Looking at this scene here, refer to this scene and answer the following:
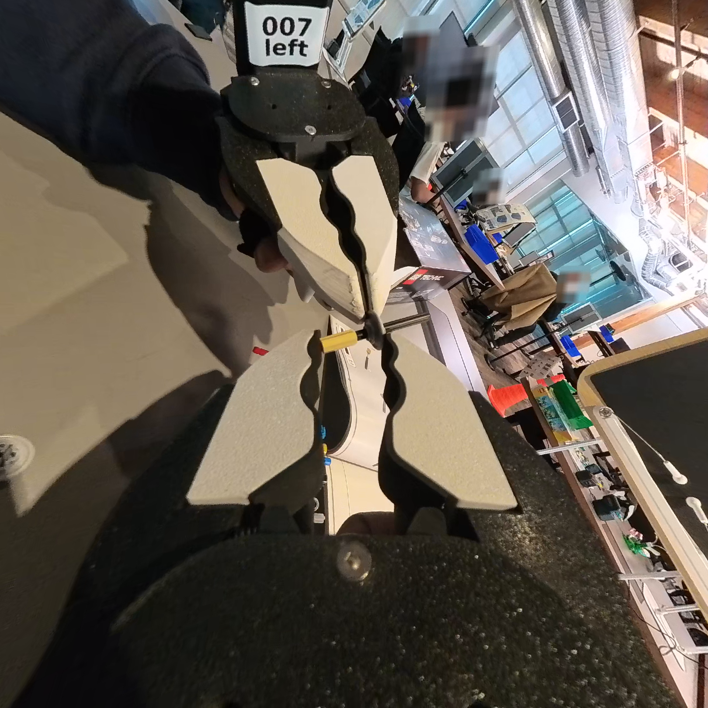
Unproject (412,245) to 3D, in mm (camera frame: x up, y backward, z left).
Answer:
(134, -365, -72)

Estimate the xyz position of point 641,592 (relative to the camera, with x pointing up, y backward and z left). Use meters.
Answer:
(-0.928, -1.155, -1.119)

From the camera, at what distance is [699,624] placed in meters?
1.30

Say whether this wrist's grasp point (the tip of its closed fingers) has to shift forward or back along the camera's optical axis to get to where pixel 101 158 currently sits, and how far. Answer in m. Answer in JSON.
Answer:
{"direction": "forward", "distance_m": 0.070}

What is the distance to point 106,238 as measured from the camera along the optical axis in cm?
19.9

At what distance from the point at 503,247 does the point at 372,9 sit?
387.9 centimetres

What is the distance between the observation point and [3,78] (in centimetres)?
17.7

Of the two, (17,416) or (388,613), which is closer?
(388,613)

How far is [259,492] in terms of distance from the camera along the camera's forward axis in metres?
0.06

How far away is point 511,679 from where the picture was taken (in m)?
0.04

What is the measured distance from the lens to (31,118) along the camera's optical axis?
7.64 inches

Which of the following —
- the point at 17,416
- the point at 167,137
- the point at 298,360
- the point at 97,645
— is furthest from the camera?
the point at 167,137

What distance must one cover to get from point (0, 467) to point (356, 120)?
0.754 feet

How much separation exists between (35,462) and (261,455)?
132 millimetres

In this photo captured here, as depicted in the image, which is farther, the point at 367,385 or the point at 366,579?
the point at 367,385

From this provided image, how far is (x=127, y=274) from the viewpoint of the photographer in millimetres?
197

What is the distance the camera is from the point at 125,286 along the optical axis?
0.19 m

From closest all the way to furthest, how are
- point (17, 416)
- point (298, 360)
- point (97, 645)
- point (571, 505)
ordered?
point (97, 645)
point (571, 505)
point (298, 360)
point (17, 416)

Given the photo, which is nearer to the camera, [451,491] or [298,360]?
[451,491]

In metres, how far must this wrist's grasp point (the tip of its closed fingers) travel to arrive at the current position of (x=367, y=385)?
0.14

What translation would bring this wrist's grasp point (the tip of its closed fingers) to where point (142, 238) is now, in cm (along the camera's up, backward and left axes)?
(7.6, -7.3, 15.4)

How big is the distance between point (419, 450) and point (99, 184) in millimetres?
284

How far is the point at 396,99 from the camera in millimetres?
3490

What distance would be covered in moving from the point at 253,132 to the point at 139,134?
0.12 metres

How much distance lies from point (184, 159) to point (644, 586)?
1.97 m

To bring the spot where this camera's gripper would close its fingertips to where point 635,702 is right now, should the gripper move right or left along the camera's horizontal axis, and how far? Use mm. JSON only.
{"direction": "right", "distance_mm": 37}

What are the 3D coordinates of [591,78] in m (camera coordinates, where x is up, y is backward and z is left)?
(4.083, -4.406, -3.525)
